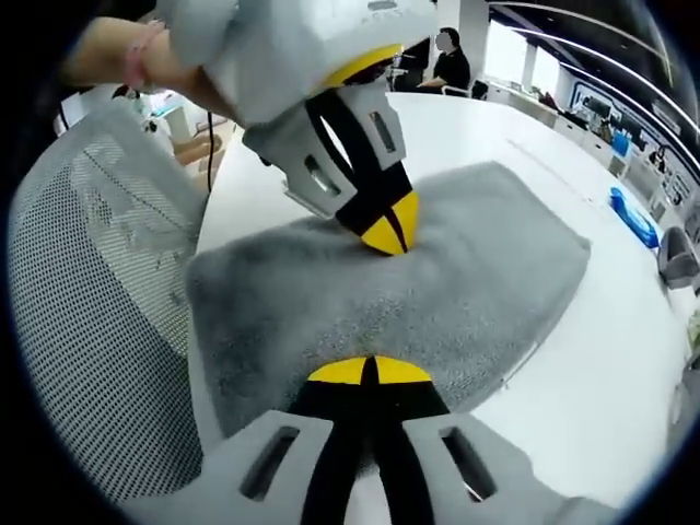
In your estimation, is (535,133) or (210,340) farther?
(535,133)

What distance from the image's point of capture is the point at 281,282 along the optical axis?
154mm

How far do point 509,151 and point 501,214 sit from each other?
0.251 m

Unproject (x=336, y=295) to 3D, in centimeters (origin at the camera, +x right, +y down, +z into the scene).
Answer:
(-1.7, 2.6, 14.8)

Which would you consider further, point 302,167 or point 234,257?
point 234,257

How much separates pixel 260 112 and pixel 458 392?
0.157m

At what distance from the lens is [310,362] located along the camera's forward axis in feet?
0.393

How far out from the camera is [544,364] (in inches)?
4.36

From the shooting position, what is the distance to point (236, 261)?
16.6 cm

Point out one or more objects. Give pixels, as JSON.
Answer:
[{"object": "mesh chair", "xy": [98, 328]}]

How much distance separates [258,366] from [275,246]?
0.093 meters

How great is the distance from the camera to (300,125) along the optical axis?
3.64 inches

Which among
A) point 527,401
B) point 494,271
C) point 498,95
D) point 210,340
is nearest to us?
point 527,401

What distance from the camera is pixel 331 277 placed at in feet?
0.516

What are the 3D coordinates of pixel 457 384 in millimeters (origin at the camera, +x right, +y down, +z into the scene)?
(54, 73, 109)

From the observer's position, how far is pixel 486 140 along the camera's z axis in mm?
368

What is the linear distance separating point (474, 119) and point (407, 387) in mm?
629

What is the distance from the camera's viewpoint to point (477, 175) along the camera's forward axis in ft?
0.829
